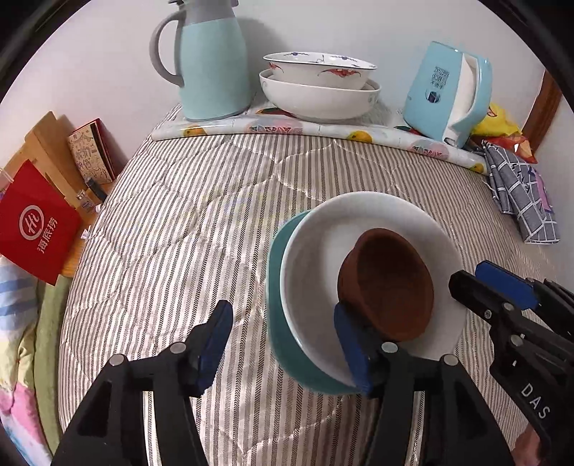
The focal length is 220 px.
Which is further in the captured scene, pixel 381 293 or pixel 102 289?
pixel 102 289

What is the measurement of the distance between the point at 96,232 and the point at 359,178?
0.35 metres

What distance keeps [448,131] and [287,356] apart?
416 mm

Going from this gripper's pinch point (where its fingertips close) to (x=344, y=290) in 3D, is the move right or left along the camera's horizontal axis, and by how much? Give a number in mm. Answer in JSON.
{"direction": "right", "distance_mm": 33}

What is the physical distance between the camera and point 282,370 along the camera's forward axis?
154 mm

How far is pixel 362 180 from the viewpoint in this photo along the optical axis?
0.25 metres

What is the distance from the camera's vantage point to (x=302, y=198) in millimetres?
234

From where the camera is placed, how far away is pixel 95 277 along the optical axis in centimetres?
18.6

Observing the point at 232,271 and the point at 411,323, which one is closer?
the point at 411,323

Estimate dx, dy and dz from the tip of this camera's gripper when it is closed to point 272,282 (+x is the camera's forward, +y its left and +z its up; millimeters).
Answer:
(7, 7, 14)

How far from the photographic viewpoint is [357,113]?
26.2 cm

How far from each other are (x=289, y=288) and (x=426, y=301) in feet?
0.29

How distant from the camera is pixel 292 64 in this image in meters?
0.21

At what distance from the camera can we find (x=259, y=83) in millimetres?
362

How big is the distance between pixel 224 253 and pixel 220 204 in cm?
6.1

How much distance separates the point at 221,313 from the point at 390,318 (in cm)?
9.5

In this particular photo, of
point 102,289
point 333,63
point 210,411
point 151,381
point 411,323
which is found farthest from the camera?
point 333,63

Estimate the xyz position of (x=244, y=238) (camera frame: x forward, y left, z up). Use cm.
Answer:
(21.0, 3.8, 1.1)

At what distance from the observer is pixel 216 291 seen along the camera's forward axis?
186 mm

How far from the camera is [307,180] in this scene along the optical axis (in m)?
0.25

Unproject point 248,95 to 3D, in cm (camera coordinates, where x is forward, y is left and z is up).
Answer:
(32.0, 6.3, 27.4)

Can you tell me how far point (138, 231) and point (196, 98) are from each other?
23.4cm

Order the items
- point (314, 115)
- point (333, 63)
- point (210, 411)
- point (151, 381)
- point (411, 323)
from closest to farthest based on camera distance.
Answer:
point (151, 381), point (411, 323), point (210, 411), point (314, 115), point (333, 63)

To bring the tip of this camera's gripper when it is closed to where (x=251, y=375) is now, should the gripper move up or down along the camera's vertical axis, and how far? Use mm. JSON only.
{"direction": "down", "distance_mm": 64}

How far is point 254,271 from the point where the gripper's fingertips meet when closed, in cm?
7.1

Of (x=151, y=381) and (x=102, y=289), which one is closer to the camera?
(x=151, y=381)

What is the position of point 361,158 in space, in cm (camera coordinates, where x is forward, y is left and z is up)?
(27.0, -10.6, 12.3)
